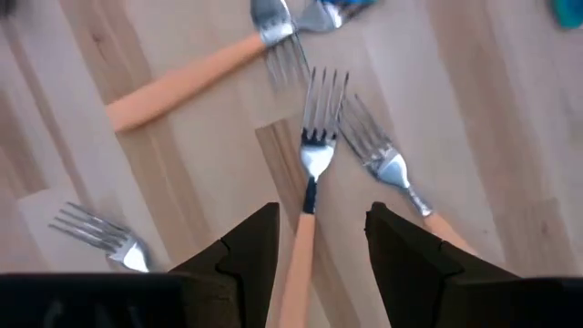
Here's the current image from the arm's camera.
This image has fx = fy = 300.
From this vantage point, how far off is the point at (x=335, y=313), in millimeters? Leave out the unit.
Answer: 209
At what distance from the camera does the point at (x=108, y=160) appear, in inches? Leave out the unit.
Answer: 8.1
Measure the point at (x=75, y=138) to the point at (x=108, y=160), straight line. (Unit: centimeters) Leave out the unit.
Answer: 2.8
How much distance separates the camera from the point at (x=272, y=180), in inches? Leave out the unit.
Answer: 8.0
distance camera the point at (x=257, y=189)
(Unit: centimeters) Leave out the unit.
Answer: 20.3
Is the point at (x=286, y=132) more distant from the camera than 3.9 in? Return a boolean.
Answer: True
